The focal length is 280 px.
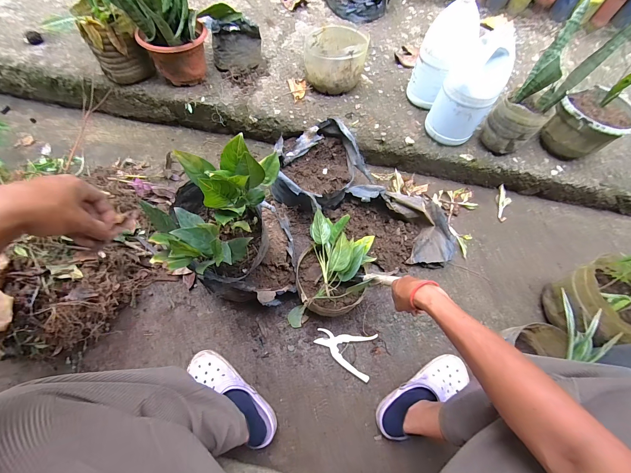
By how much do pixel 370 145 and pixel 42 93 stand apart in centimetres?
115.5

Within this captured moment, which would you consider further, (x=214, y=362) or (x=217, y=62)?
(x=217, y=62)

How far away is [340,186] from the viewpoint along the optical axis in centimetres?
81.6

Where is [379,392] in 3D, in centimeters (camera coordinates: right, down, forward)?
(15.6, 38.3, 68.2)

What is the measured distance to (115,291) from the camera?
697mm

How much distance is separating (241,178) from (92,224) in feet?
0.63

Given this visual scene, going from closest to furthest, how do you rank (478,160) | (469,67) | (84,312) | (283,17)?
(84,312) → (469,67) → (478,160) → (283,17)

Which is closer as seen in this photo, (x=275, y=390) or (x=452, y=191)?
(x=275, y=390)

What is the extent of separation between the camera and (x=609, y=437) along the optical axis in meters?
0.25

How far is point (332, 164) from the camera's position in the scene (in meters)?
0.87

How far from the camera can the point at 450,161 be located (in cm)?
89.3

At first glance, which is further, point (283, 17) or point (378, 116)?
point (283, 17)

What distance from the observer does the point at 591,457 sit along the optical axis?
0.24 m

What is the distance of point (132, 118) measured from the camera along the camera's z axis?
3.309 ft

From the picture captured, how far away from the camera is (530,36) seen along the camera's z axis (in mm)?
1212

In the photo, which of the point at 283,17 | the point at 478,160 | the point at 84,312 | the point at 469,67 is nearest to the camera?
the point at 84,312

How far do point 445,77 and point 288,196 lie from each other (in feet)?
1.87

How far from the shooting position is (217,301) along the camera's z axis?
0.76 m

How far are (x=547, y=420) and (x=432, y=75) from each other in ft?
2.90

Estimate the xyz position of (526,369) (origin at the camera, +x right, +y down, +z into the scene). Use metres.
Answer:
(0.236, 0.149, 0.311)

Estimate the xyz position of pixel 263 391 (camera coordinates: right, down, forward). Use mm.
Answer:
(-125, 374, 671)

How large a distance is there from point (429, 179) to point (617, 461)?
0.86 m

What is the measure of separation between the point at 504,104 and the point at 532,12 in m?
0.92
